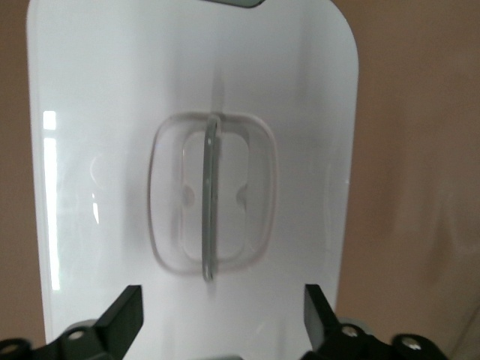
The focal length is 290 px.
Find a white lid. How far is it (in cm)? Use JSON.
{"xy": [90, 113], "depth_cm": 19.8}
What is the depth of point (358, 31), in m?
0.40
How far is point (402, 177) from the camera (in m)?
0.45
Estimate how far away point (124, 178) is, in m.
0.21
